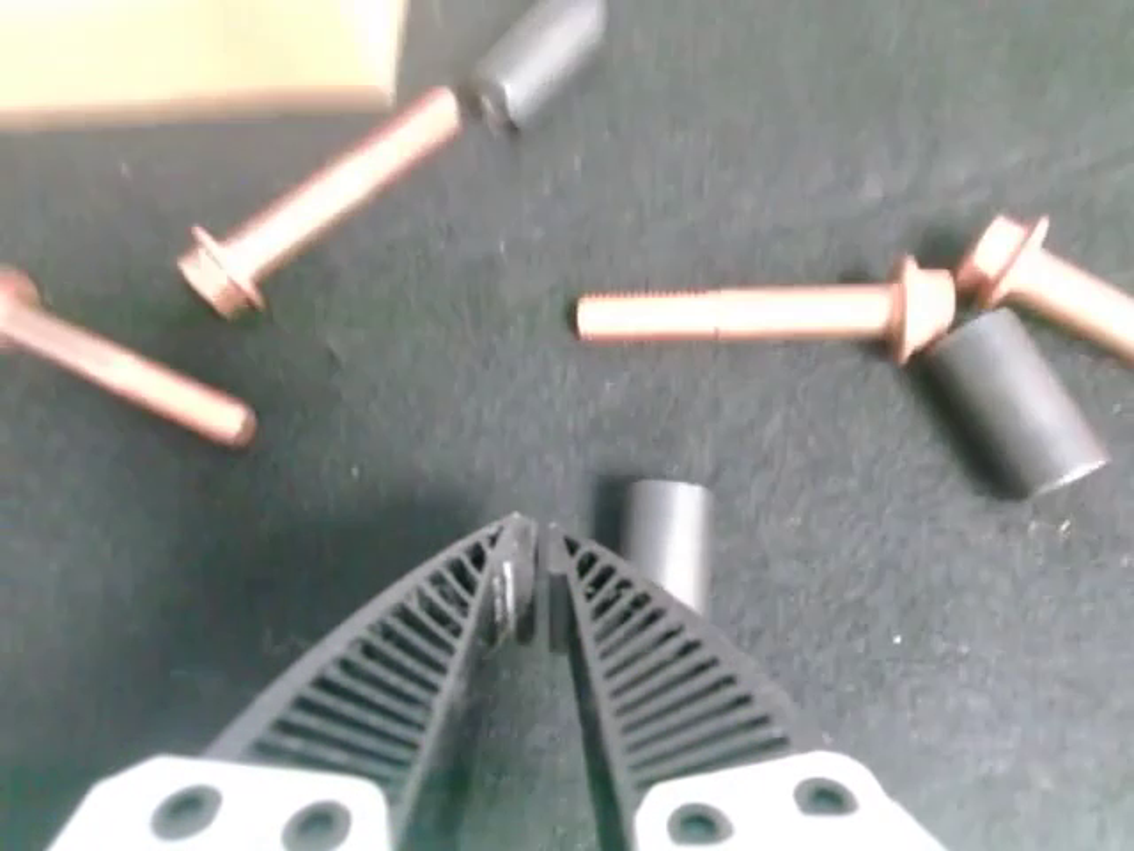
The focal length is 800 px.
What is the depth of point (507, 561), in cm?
11.9
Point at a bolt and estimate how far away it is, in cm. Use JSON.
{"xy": [753, 314], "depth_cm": 17.4}
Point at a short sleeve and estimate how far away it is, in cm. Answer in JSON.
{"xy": [668, 541], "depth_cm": 15.1}
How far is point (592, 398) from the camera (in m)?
0.179
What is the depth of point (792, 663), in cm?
15.9
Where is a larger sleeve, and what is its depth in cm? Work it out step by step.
Location: (1010, 399)
Opposite edges: (954, 330), (1062, 486)
Apparent size = sqrt((1062 - 954)^2 + (486 - 330)^2) = 190 px
Real size ≈ 3.6 cm
Depth = focal length * real size / apparent size = 800 * 3.6 / 190 = 15.2 cm
